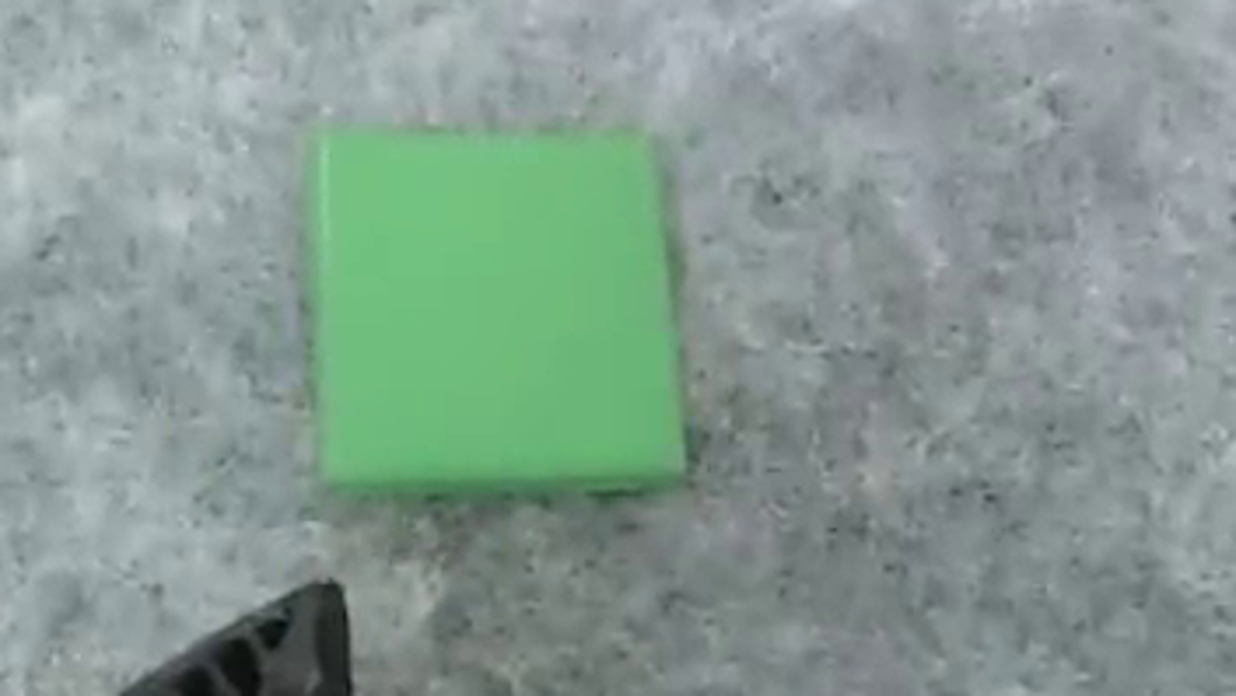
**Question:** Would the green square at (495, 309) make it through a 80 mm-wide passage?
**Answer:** yes

